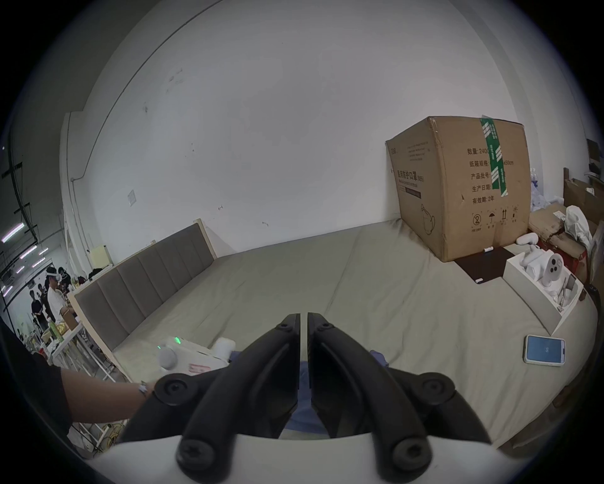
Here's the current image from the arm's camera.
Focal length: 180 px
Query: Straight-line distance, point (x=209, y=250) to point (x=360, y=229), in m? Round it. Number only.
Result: 1.21
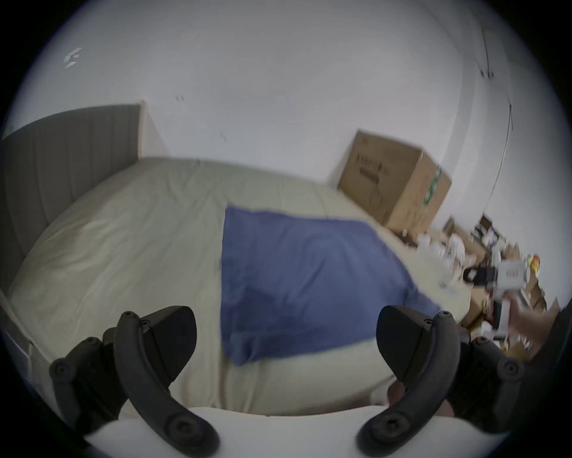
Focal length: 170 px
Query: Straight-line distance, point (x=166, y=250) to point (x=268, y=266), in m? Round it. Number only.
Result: 0.24
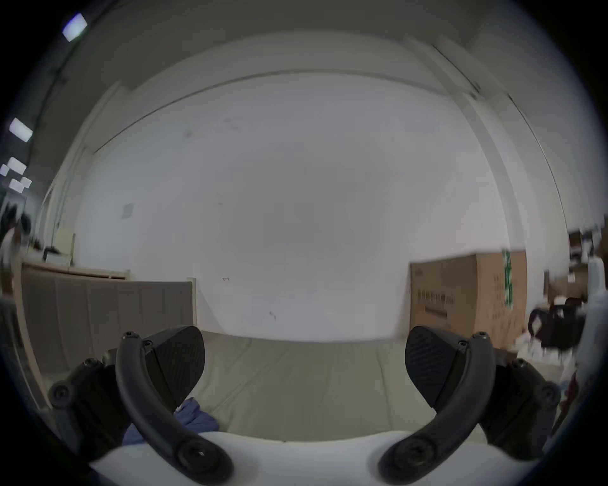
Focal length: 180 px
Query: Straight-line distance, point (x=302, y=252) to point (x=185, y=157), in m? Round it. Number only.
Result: 1.41
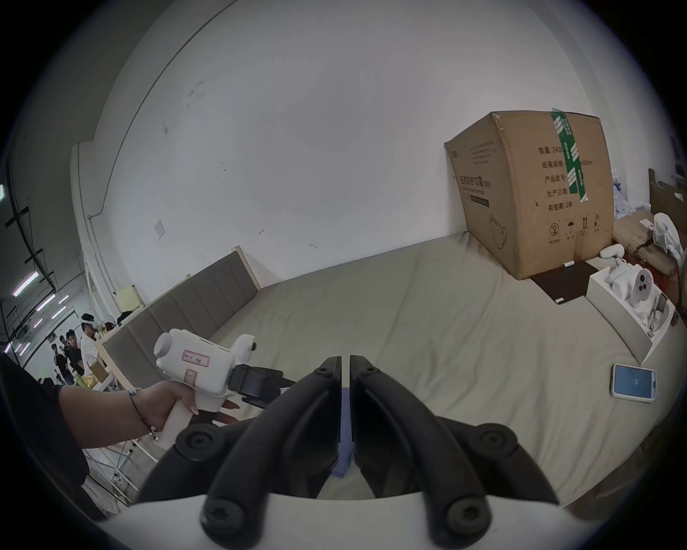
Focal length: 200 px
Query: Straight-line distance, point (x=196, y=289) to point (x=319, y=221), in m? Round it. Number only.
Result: 0.86
